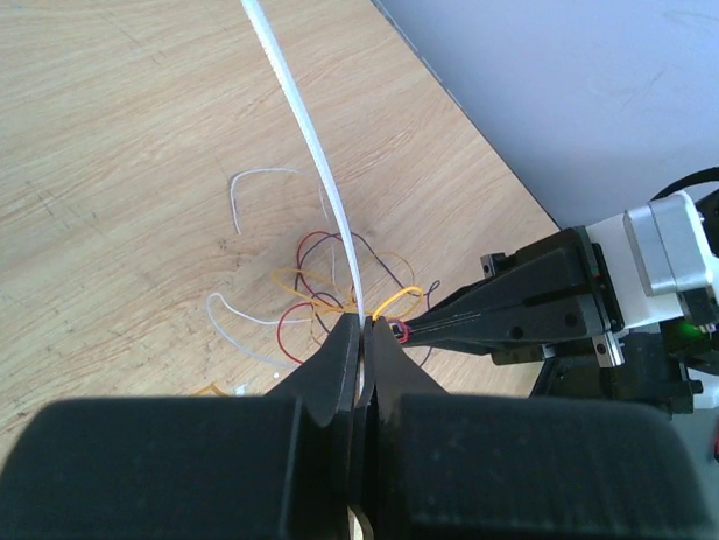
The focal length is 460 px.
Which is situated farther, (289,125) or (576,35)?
(576,35)

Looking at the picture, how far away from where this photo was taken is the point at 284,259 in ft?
1.433

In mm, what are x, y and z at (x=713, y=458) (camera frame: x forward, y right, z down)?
(690, 545, 290)

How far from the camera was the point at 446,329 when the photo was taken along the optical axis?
0.286 meters

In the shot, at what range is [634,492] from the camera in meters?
0.030

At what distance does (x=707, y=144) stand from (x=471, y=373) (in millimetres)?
453

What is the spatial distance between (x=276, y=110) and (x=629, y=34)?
18.26 inches

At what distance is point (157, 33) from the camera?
1.487 ft

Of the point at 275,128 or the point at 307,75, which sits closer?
the point at 275,128

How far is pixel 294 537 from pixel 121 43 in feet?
1.657

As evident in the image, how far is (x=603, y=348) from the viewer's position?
255 millimetres

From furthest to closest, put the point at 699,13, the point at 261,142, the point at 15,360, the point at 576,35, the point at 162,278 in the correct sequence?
the point at 576,35 > the point at 699,13 > the point at 261,142 > the point at 162,278 > the point at 15,360

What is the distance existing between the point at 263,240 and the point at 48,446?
0.408 m

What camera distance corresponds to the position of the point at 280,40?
54.1 centimetres

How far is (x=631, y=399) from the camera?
1.489 ft

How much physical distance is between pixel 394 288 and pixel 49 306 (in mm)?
311

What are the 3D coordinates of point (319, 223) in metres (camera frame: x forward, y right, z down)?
(0.474, -0.041, -0.048)

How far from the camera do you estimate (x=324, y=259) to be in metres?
0.461

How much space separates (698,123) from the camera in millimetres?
595

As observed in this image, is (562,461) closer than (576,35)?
Yes

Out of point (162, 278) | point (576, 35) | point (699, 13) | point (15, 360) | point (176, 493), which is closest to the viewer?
point (176, 493)

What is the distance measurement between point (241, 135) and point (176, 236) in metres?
0.135

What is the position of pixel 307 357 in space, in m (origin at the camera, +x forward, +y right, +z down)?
(0.412, -0.047, 0.079)
